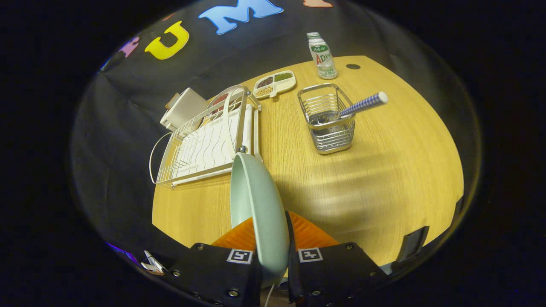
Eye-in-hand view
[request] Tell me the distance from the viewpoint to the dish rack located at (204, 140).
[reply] ~0.425 metres
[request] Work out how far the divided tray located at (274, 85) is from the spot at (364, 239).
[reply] ~0.533 metres
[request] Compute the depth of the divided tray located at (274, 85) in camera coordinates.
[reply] ~0.421 metres
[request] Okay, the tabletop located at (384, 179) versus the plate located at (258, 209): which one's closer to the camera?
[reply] the plate
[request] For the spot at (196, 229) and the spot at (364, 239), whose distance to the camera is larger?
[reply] the spot at (196, 229)
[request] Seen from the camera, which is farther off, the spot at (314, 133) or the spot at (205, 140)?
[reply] the spot at (205, 140)
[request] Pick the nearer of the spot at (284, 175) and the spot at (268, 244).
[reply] the spot at (268, 244)
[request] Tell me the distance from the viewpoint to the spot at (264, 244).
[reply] ~0.073 metres
